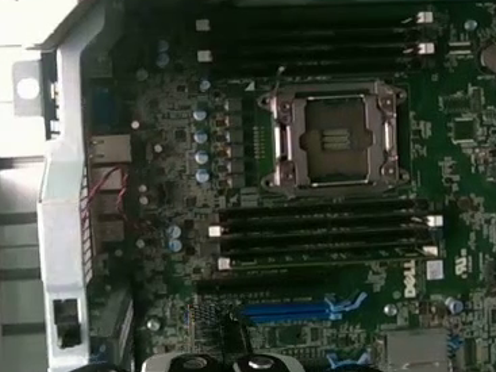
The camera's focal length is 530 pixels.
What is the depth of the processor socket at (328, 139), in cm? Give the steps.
Actual size ≈ 8.3 cm
Endpoints: (275, 142), (397, 136)
Size in the image = √((397 - 275)² + (142 - 136)²) = 122 px
Distance from the camera = focal length · actual size / size in the image = 530 · 8.3 / 122 = 36.1 cm
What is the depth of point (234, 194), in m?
0.363
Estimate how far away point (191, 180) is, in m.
0.362
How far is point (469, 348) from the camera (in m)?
0.372
